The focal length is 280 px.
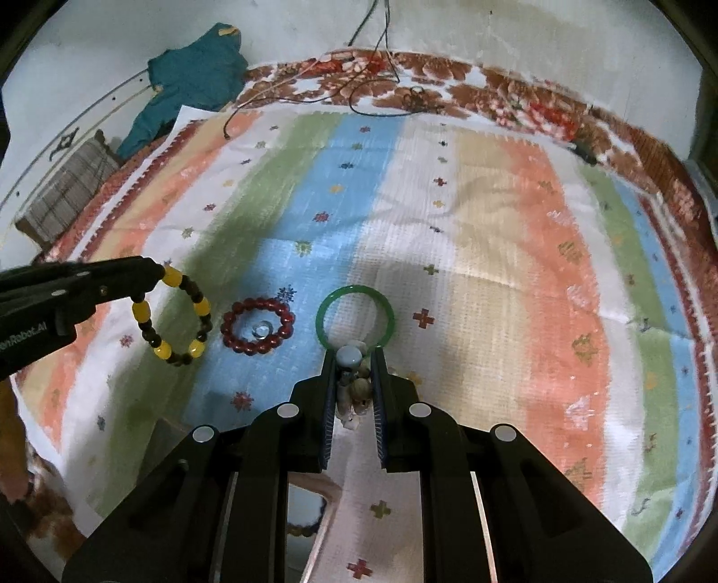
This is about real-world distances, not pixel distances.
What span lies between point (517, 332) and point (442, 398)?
0.336 ft

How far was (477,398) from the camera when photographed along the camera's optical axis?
0.212 m

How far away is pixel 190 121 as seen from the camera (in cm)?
56.7

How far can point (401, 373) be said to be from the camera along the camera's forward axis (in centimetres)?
22.9

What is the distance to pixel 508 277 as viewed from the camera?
0.886ft

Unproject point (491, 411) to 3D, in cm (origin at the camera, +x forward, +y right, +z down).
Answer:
(20.5, 11.5, 10.3)

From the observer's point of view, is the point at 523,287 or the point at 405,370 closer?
the point at 405,370

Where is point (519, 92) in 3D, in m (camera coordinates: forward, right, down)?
(0.501, 0.437, -0.545)

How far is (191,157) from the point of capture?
1.542 feet

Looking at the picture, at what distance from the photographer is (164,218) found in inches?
14.32

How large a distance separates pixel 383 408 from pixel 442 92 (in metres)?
0.733

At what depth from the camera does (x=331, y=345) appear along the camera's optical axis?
24.7 centimetres

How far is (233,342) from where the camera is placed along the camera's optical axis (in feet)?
0.828

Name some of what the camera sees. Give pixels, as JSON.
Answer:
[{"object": "dark red bead bracelet", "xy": [258, 327]}, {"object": "yellow-and-dark bead bracelet", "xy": [175, 318]}, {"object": "pale mixed-stone bracelet", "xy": [357, 386]}, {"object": "green bangle", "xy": [356, 315]}]

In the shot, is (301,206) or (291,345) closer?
(291,345)

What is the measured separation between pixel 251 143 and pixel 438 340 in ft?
1.621

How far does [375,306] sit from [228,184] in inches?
12.74

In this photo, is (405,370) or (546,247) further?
(546,247)
